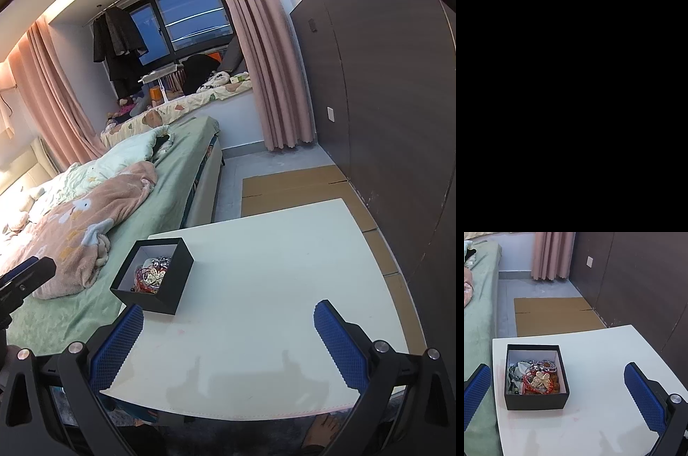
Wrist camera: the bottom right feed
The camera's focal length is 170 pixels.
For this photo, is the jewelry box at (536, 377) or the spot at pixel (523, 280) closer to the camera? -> The jewelry box at (536, 377).
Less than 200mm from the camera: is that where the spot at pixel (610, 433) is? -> No.
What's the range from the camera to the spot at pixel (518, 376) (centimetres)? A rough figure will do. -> About 30cm from the camera.
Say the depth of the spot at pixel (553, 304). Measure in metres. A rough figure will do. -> It's roughly 1.44m from the lens.
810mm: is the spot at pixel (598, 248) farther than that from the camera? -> Yes.
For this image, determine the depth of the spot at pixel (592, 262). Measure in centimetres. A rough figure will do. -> 137cm or so.
